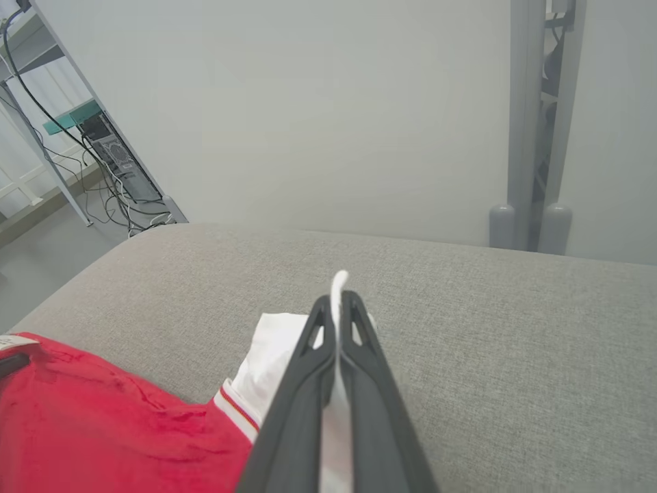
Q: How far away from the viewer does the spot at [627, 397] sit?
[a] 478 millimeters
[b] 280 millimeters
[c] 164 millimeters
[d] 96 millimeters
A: c
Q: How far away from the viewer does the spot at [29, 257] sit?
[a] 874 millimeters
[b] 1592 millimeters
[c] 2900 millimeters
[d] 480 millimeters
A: b
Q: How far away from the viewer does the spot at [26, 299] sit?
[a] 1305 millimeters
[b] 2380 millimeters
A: a
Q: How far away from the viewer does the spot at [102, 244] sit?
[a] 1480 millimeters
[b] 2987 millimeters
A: a
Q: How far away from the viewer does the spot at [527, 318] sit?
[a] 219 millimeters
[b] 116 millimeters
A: a
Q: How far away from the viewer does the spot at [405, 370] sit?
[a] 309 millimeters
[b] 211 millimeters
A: b
